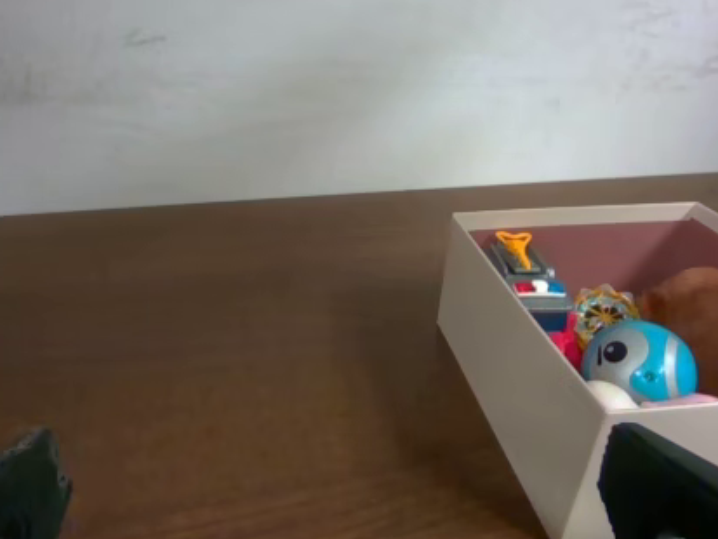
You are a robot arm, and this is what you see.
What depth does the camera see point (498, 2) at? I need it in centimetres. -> The camera is separated from point (498, 2) by 58.8 centimetres.
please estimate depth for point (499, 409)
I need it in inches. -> The camera is separated from point (499, 409) by 12.9 inches.
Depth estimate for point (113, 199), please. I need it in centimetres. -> The distance between the lens and point (113, 199) is 59.0 centimetres.
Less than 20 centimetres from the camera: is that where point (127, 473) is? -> No
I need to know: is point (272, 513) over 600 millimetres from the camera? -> No
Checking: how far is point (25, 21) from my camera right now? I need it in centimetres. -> The camera sees point (25, 21) at a depth of 49.1 centimetres.
